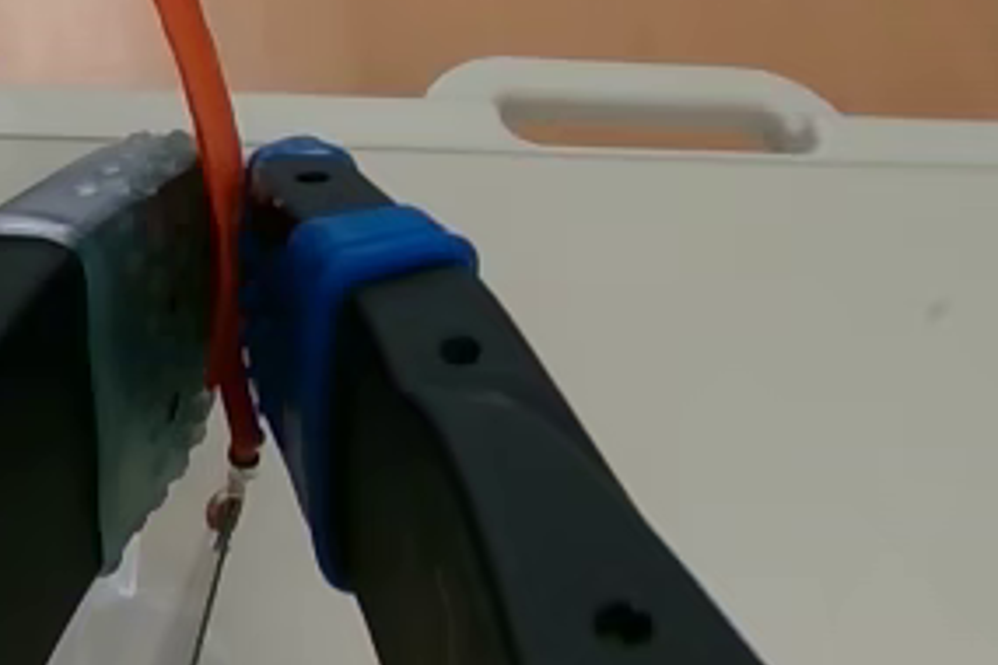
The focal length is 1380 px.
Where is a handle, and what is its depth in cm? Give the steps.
Position in the image: (534, 89)
Edge pixels: (436, 81), (837, 117)
Size in the image = sqrt((837 - 436)**2 + (117 - 81)**2) = 403 px
Actual size ~ 12.7 cm
Depth = focal length * actual size / size in the image = 1380 * 12.7 / 403 = 43.5 cm
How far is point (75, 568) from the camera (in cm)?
10.4
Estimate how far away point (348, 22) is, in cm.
71.4
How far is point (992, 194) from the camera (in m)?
0.420
